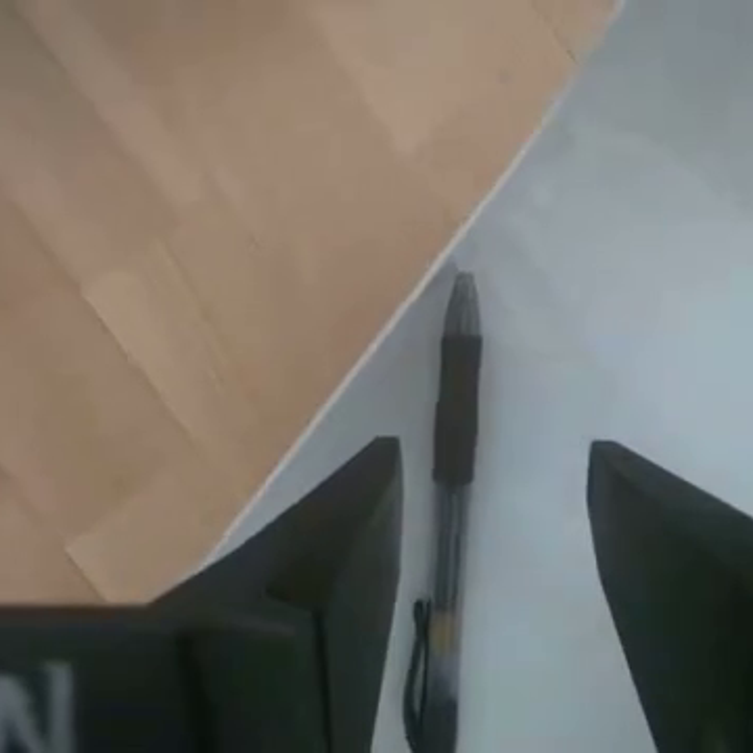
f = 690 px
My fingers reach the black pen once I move 1.0 centimeters left, 9.1 centimeters down and 5.2 centimeters forward.
